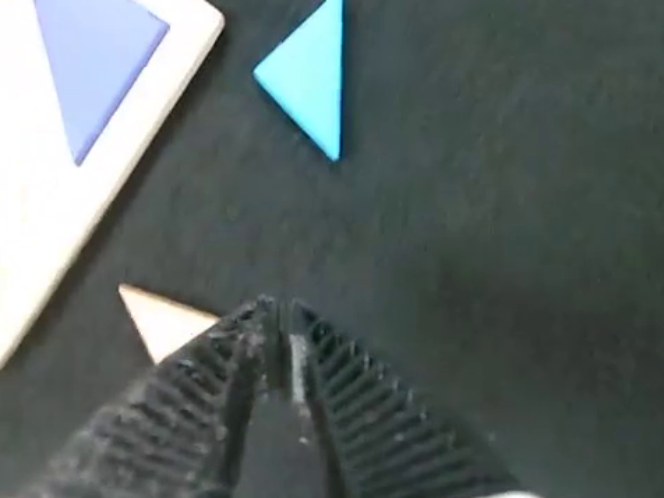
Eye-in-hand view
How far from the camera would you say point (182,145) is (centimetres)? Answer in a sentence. From where the picture was taken, point (182,145) is about 18.3 centimetres away.
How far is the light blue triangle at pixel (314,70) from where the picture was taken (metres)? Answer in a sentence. Measured from the camera, the light blue triangle at pixel (314,70) is 0.178 metres away.
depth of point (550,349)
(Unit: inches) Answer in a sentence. Along the camera's viewing axis, point (550,349) is 7.9 inches out.
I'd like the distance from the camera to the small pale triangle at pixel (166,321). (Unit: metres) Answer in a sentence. Along the camera's viewing axis, the small pale triangle at pixel (166,321) is 0.184 metres out.
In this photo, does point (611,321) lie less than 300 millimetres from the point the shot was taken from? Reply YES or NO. YES
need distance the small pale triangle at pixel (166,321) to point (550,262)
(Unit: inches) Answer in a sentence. The distance from the small pale triangle at pixel (166,321) to point (550,262) is 4.7 inches.
